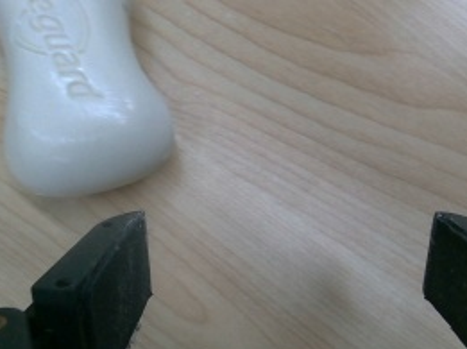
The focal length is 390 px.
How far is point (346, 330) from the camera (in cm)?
13.2
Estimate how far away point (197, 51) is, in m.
0.15
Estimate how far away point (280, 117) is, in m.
0.15
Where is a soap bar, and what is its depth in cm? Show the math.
Pixel: (77, 99)
Endpoints: (7, 101), (147, 79)
Apparent size = sqrt((147 - 7)**2 + (101 - 79)**2) = 142 px
Physical size ~ 4.1 cm
Depth = focal length * physical size / apparent size = 390 * 4.1 / 142 = 11.3 cm
